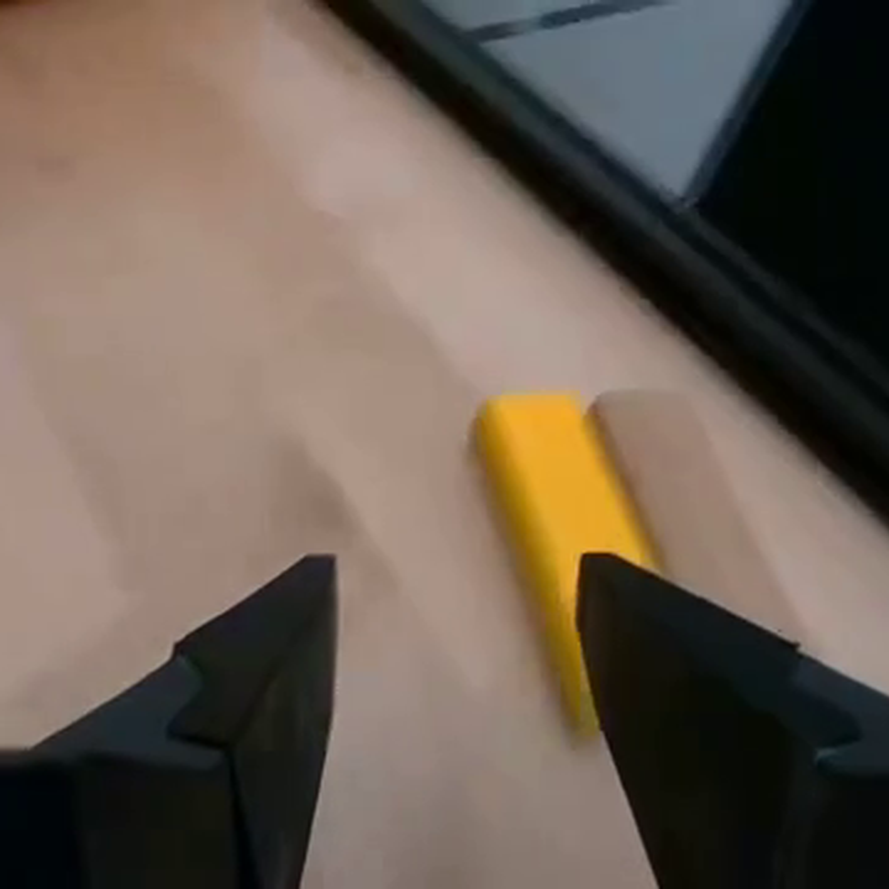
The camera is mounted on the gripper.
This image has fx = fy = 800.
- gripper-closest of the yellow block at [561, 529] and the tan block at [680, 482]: The yellow block.
